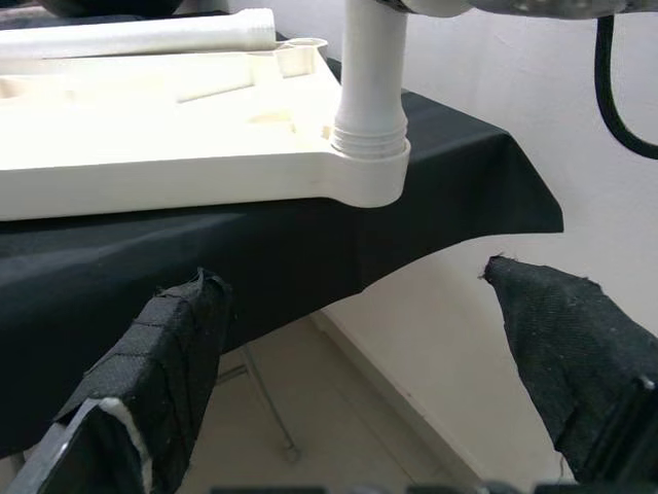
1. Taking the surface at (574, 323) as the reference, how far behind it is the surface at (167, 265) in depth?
about 16.7cm
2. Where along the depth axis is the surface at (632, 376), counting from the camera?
about 6.3cm
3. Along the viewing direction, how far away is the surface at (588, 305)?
about 7.5cm
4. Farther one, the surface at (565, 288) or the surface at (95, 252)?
the surface at (95, 252)
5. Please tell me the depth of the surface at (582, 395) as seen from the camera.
about 7.2cm
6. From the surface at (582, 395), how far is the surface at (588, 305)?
about 1.6cm
